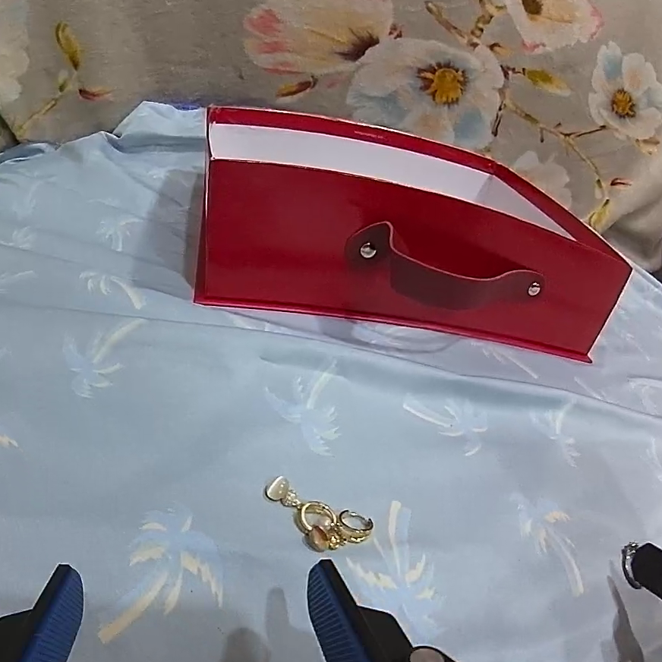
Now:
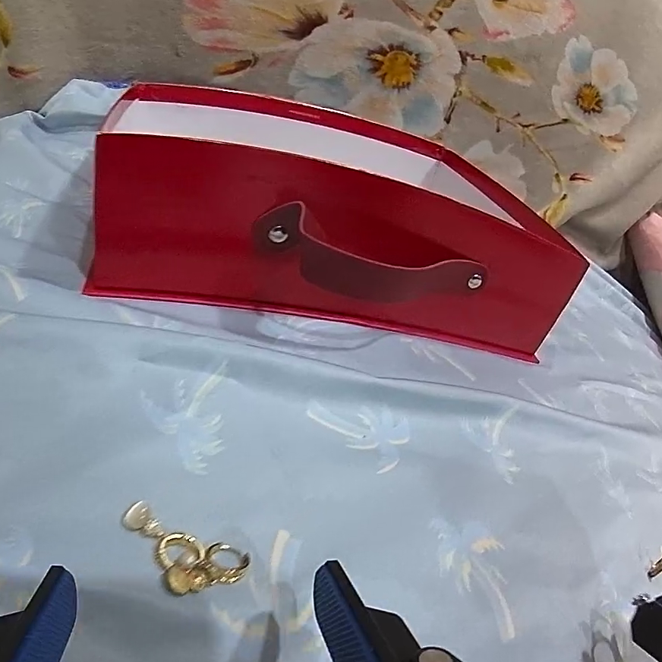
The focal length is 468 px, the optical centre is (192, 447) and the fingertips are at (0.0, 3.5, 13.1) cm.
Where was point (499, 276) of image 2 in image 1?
[554, 284]
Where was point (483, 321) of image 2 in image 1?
[542, 325]
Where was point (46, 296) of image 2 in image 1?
[163, 304]
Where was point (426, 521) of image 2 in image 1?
[507, 495]
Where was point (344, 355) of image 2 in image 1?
[428, 357]
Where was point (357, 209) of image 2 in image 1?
[435, 228]
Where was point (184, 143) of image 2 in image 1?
[284, 169]
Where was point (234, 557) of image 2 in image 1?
[360, 521]
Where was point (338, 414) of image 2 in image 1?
[429, 407]
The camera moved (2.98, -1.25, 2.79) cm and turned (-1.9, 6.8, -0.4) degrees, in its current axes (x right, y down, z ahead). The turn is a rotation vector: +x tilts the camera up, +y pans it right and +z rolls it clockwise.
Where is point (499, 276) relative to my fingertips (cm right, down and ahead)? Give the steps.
In image 1: (554, 284)
Lens distortion: too large to triangulate
Estimated depth ≈ 23.1 cm
Right of the camera ≈ 19.1 cm
Down from the camera ≈ -10.6 cm
From the fingertips = (right, down, depth) − fingertips = (19.1, -10.6, 23.1) − (0.0, 3.5, 13.1) = (19.1, -14.1, 10.0) cm
Between the fingers? no
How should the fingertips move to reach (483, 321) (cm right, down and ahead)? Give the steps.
In image 1: (542, 325)
Lens distortion: too large to triangulate
Estimated depth ≈ 26.0 cm
Right of the camera ≈ 19.4 cm
Down from the camera ≈ -8.4 cm
From the fingertips = (right, down, depth) − fingertips = (19.4, -8.4, 26.0) − (0.0, 3.5, 13.1) = (19.4, -11.9, 12.9) cm
Between the fingers? no
